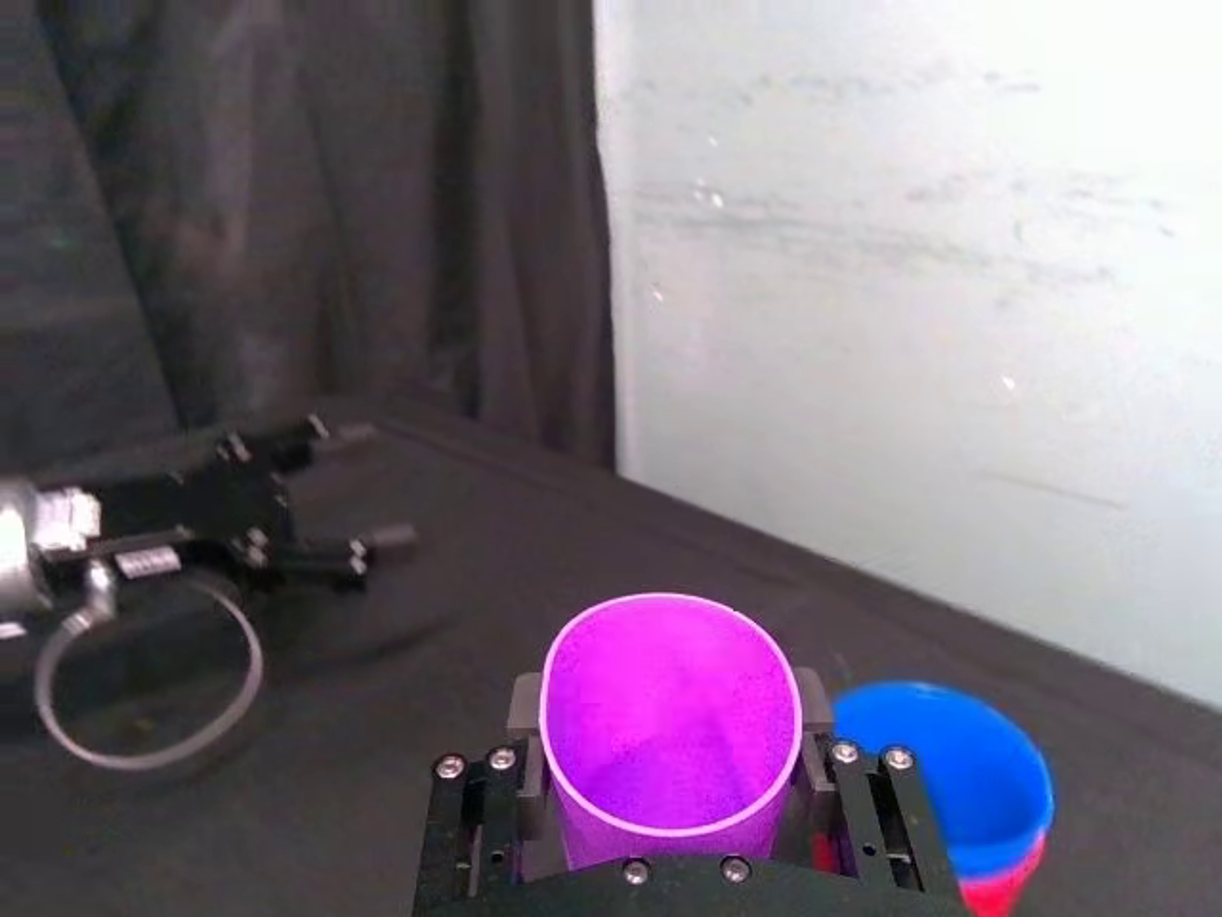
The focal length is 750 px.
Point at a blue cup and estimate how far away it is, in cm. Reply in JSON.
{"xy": [946, 765], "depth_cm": 25.2}
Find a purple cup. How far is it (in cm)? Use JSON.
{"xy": [669, 736], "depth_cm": 19.3}
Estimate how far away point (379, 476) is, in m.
0.623
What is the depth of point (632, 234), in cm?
88.2
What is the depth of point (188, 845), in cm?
30.5
